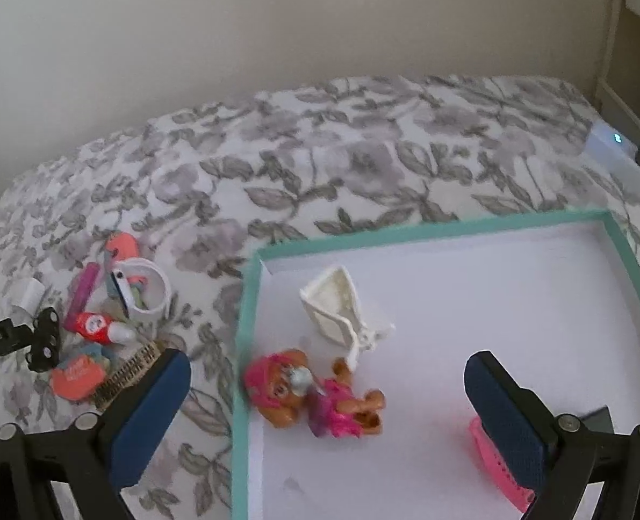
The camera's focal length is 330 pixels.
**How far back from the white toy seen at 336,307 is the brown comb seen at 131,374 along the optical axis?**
roughly 34 millimeters

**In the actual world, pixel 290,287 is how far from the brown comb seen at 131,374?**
roughly 142 millimeters

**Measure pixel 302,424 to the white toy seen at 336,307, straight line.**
roughly 79 millimeters

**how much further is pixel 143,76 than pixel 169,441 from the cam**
roughly 249 millimeters

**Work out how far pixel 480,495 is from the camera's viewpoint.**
roughly 138 millimeters

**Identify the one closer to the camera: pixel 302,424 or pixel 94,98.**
pixel 302,424

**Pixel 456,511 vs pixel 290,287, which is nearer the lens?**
pixel 456,511

